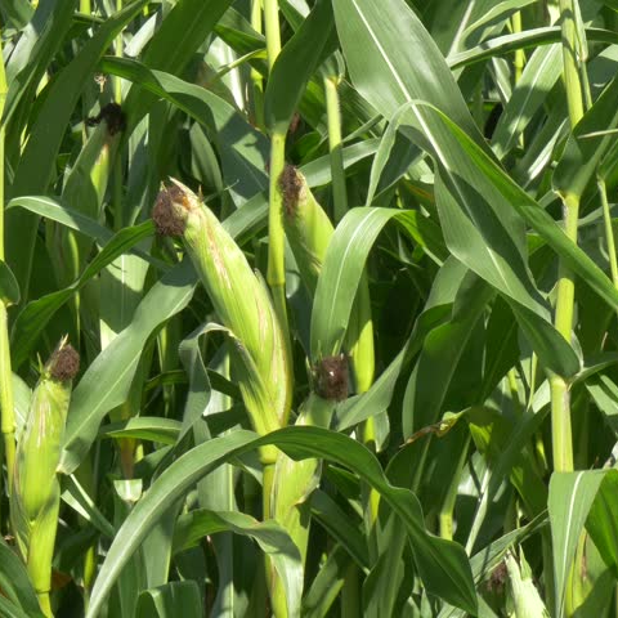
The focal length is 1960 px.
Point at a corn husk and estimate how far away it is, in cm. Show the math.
Location: (233, 305)
Edge pixels: (177, 182), (272, 460)
Apparent size = √((272 - 177)² + (460 - 182)²) = 294 px
Physical size ≈ 29.2 cm
Distance = focal length · physical size / apparent size = 1960 · 29.2 / 294 = 194.7 cm
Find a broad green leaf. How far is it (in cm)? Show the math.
Location: (120, 362)
Edge pixels: (61, 468), (187, 262)
Apparent size = √((187 - 61)² + (468 - 262)²) = 241 px
Physical size ≈ 25.3 cm
Distance = focal length · physical size / apparent size = 1960 · 25.3 / 241 = 205.8 cm
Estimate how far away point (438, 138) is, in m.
1.845
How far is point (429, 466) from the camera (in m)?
2.141
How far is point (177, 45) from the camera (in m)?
2.155
